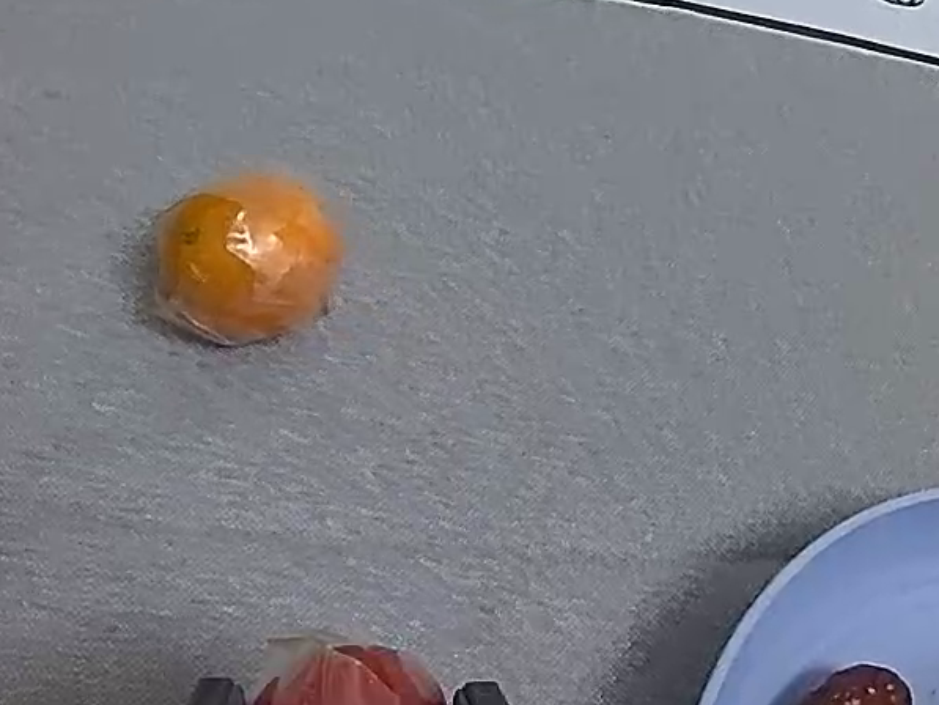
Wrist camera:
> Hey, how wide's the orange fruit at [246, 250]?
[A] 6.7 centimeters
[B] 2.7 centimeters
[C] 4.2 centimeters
C
